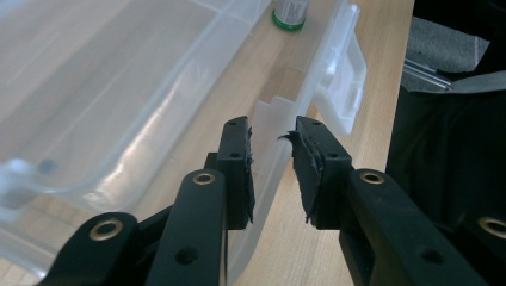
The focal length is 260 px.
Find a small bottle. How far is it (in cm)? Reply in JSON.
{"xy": [290, 12], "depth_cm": 26.9}
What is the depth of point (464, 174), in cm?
22.9
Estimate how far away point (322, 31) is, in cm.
29.7
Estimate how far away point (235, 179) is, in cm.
7.7
